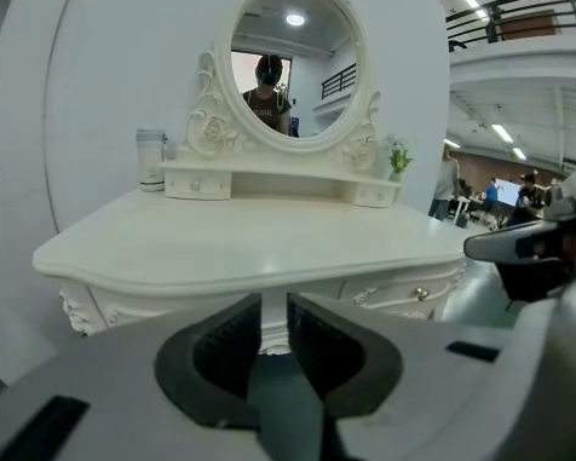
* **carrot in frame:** no
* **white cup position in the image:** (153, 161)
